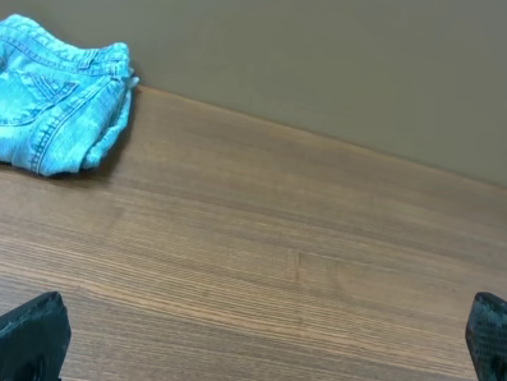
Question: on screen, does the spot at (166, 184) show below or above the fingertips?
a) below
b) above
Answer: b

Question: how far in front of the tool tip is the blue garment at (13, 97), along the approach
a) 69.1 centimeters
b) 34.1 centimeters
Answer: b

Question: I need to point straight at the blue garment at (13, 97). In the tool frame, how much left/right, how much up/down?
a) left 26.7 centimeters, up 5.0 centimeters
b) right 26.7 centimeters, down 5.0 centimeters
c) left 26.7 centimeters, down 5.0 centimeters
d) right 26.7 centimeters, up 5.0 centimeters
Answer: c

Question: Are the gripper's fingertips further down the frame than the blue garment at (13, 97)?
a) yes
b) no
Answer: a

